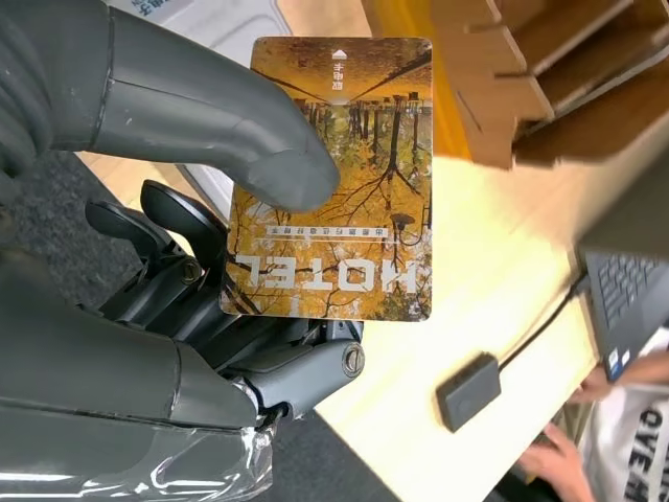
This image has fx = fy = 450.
The spot at (x=650, y=109) from the spot at (x=161, y=302), distance?
1: 0.118 m
2: 0.256 m
3: 0.174 m
4: 0.080 m
2

Distance of the spot at (x=161, y=302) from the lens?
1: 0.266 m
2: 0.144 m
2

between the spot at (x=563, y=327) and the spot at (x=384, y=62) which is further from camera
1: the spot at (x=384, y=62)
2: the spot at (x=563, y=327)
2

